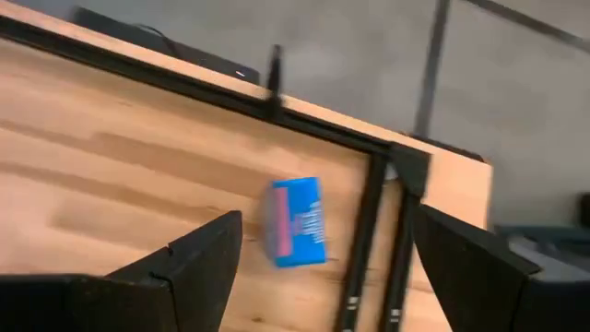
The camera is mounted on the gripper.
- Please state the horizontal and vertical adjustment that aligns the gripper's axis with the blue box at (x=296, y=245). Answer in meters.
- The alignment correction needed for the blue box at (x=296, y=245) in gripper coordinates is 0.015 m to the left and 0.088 m down.
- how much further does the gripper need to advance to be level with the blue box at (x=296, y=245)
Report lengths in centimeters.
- Still 10.7 cm.
